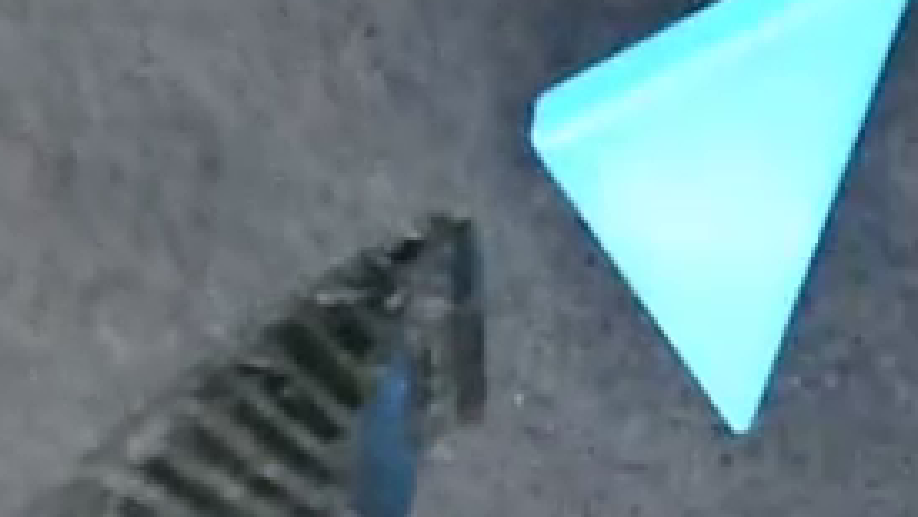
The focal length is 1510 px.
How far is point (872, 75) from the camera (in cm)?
11.5
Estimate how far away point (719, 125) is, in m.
0.12
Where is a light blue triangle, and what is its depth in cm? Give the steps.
Pixel: (729, 148)
Opposite edges: (573, 77), (842, 177)
Size in the image = √((842 − 573)² + (177 − 77)²) = 287 px
Real size ≈ 2.3 cm
Depth = focal length × real size / size in the image = 1510 × 2.3 / 287 = 12.1 cm
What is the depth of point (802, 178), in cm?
11.8
